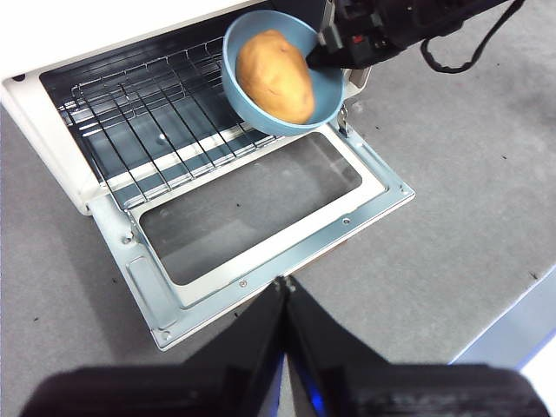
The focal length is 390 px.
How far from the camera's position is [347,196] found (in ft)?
1.364

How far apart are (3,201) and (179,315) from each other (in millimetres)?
252

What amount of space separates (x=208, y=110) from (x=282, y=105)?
119mm

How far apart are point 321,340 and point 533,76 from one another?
2.212 feet

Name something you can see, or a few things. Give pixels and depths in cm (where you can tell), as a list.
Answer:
- bowl (253,114): 36.7 cm
- rack (157,114)

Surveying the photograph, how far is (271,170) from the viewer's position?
476mm

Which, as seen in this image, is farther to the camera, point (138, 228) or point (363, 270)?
point (363, 270)

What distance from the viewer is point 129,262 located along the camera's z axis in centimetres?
35.8

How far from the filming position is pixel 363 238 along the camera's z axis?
438mm

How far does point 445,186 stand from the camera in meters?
0.483

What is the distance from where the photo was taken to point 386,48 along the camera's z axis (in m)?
0.333

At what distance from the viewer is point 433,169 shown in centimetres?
49.5

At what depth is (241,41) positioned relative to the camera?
0.377m

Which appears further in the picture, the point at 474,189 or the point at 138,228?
the point at 474,189

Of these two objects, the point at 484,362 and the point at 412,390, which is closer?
the point at 412,390

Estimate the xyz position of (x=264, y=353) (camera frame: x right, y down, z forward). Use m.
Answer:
(-0.004, 0.031, 0.085)

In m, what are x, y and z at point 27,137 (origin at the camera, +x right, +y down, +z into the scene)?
(-0.188, -0.052, 0.290)

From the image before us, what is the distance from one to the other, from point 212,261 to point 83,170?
0.487 ft
